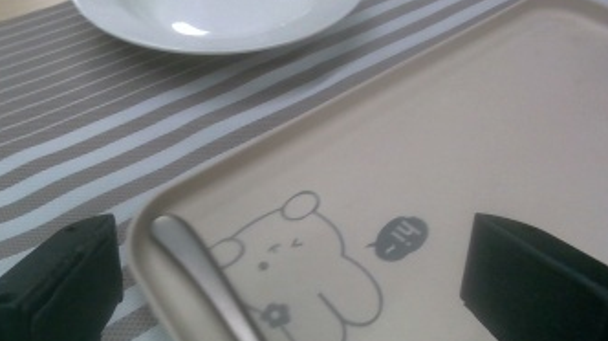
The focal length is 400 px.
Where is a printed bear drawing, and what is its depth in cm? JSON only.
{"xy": [312, 294], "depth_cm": 17.6}
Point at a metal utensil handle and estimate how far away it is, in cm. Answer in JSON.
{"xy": [174, 233], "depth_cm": 19.2}
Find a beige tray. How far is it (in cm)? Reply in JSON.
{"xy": [491, 129], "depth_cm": 23.5}
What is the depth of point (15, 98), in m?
0.255
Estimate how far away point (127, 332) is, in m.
0.168
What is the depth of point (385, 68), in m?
0.270
